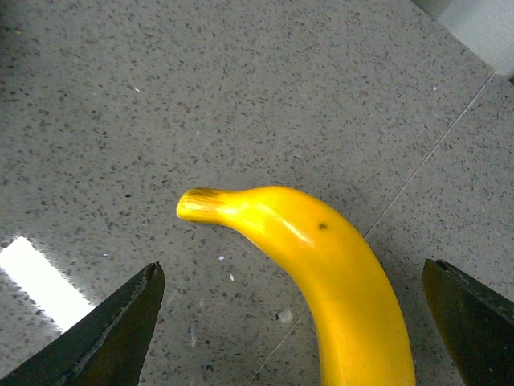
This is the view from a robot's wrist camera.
Where's the banana at 337,274 relative to the claw, left or right? Format: JSON
Answer:
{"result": "right"}
Hand frame: the banana at 337,274's up/down offset from the tool axis (cm)? Format: JSON Count down as positive.
Answer:
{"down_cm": 2.5}
the depth at the banana at 337,274 (cm)? Format: JSON
Answer:
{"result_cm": 13.3}
